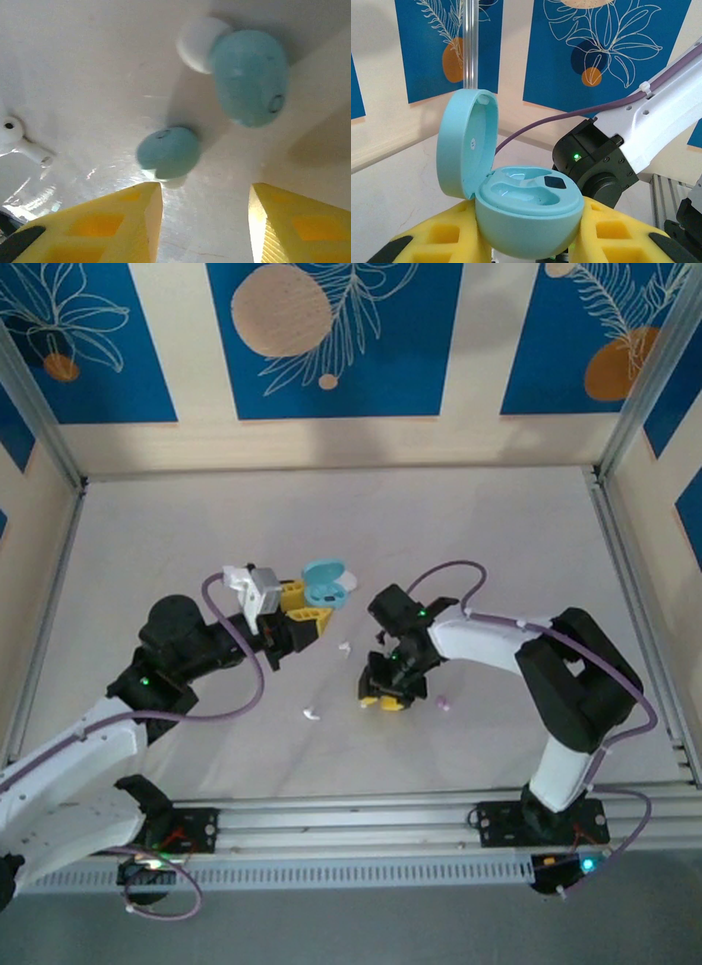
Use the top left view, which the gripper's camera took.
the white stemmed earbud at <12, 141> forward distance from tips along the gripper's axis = 1.7 in
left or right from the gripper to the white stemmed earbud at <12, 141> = left
